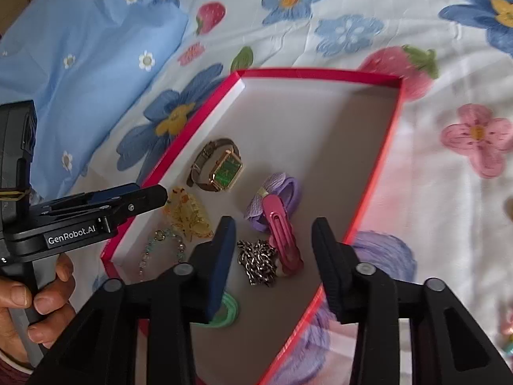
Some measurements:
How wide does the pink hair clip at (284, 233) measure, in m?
About 0.017 m.
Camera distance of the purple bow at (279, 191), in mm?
About 187 mm.
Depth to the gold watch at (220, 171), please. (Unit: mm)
About 220 mm.
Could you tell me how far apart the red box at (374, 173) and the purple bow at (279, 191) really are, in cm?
About 7.4 cm.
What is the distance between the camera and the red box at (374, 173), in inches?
About 5.7 in.
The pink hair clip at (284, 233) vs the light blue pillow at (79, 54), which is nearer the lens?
The pink hair clip.
